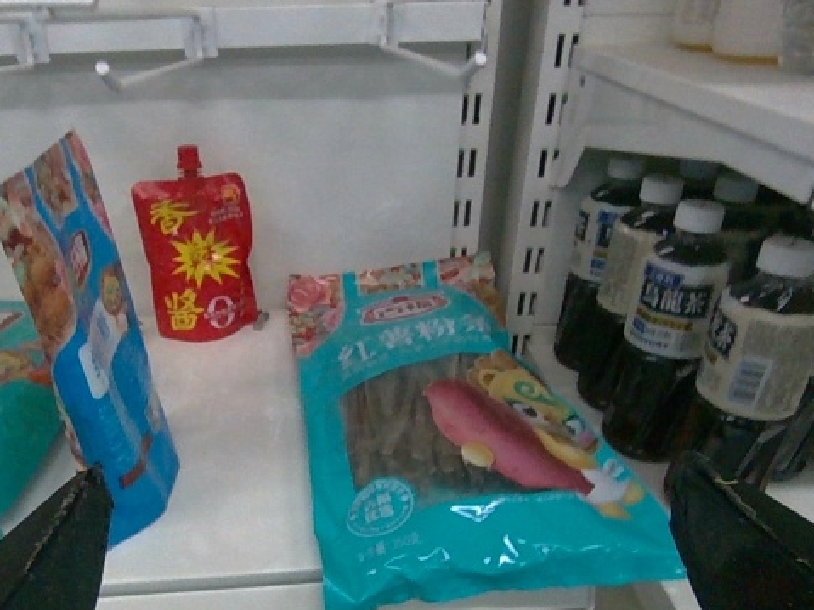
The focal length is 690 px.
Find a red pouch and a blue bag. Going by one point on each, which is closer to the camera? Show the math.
Red pouch: pixel (194, 243), depth ≈ 60.2 cm
Blue bag: pixel (87, 337), depth ≈ 36.0 cm
Comparison: 36.0 < 60.2
Answer: blue bag
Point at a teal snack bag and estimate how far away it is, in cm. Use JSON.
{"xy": [461, 430], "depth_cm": 43.3}
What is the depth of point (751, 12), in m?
0.460
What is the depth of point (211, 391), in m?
0.566
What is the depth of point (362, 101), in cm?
60.1
